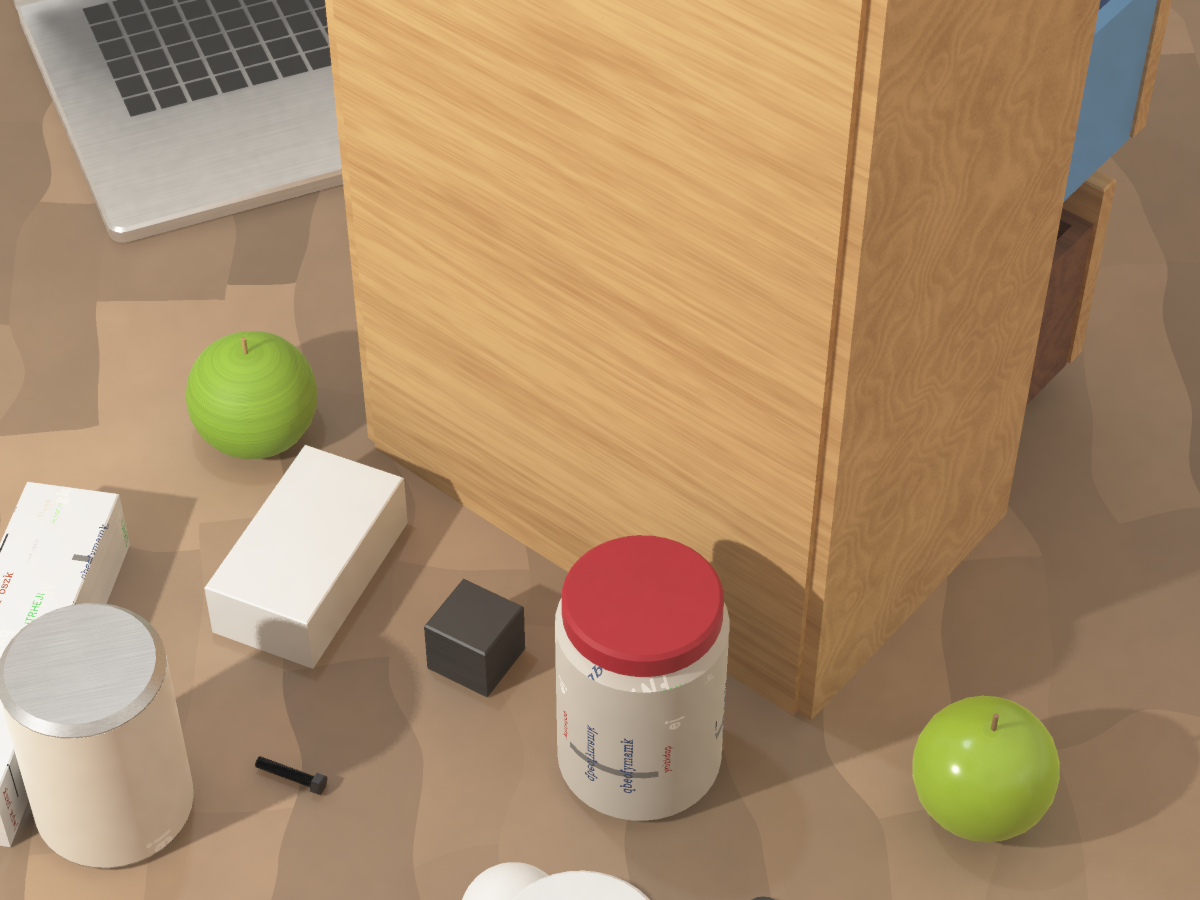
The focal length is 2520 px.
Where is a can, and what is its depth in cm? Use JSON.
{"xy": [97, 734], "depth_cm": 108.3}
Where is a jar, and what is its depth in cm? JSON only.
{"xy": [641, 677], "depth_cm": 109.9}
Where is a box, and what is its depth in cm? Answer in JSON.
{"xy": [307, 556], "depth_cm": 124.1}
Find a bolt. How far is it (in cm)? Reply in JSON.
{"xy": [293, 774], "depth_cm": 118.9}
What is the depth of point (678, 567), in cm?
112.1
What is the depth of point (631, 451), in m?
1.18
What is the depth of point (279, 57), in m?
1.54
